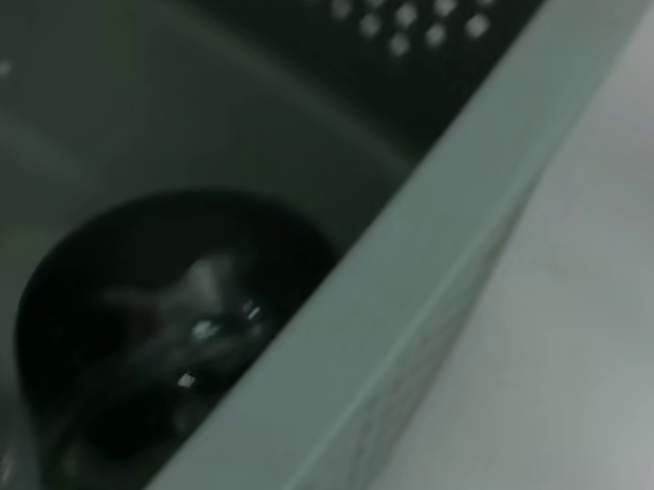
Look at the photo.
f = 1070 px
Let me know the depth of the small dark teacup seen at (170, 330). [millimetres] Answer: 198
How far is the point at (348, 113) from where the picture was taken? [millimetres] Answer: 323
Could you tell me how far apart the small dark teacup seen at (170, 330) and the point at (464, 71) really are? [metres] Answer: 0.130
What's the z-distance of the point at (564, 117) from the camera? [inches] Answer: 4.9
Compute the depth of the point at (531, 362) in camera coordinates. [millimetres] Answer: 287
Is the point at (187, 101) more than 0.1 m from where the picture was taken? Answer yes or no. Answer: Yes
